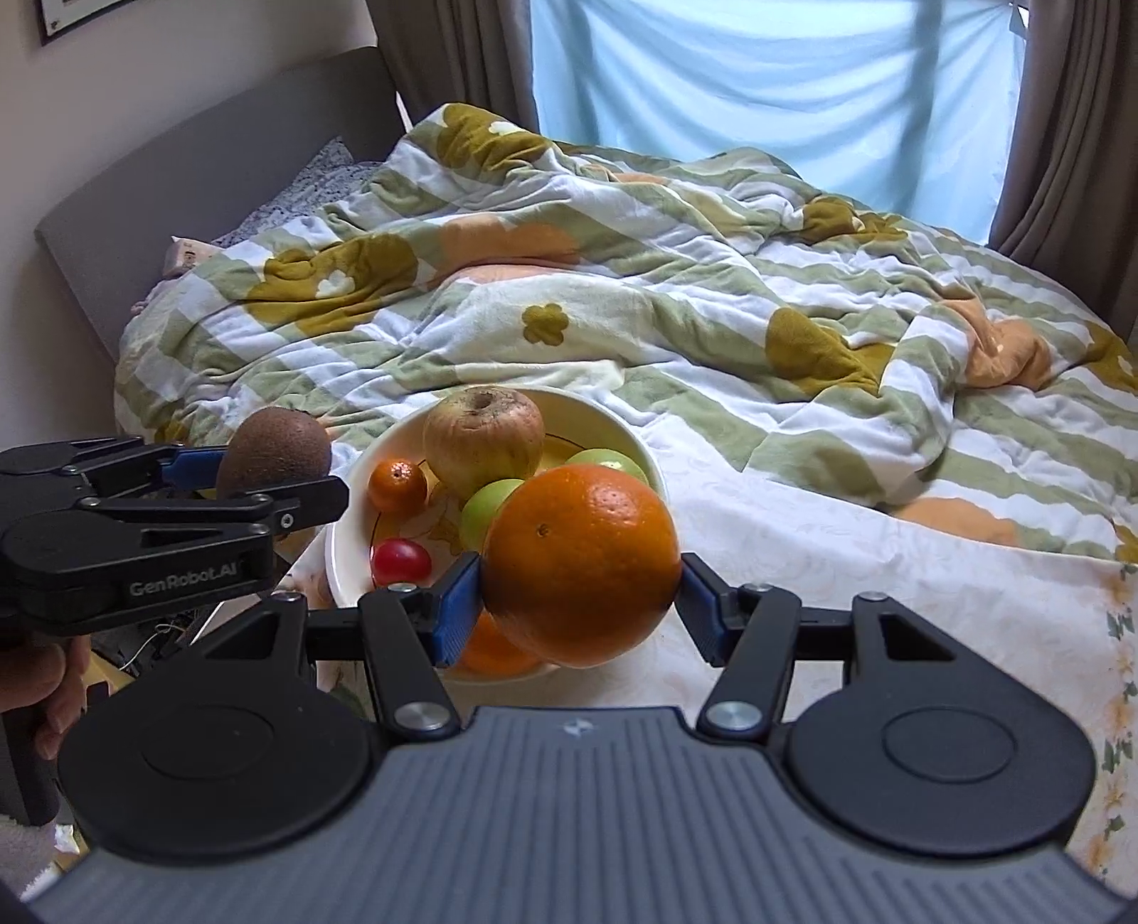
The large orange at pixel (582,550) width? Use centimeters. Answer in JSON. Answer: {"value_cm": 4.9}
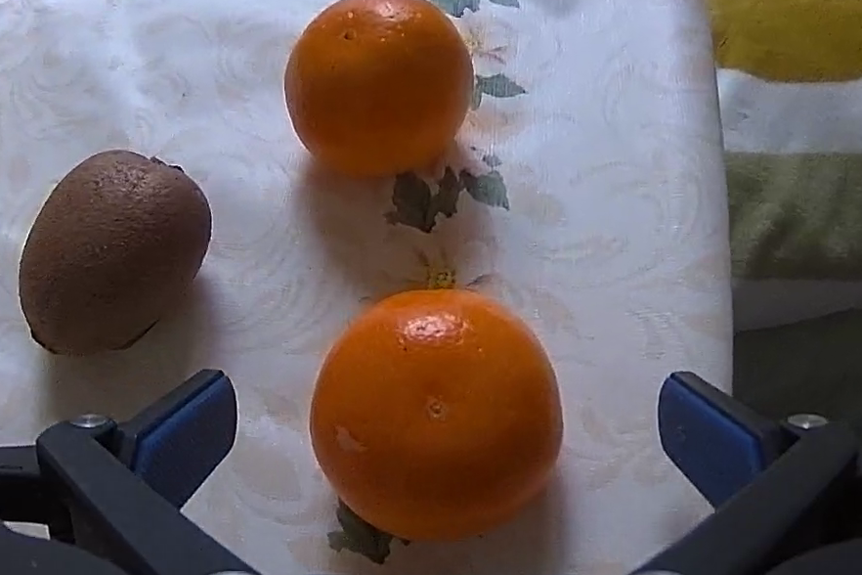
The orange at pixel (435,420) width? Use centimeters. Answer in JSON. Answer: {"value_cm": 5.4}
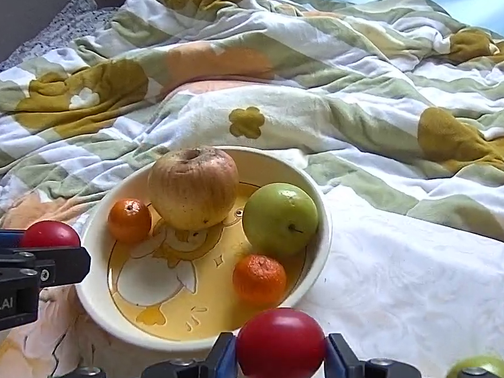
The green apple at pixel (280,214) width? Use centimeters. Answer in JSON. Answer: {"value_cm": 5.3}
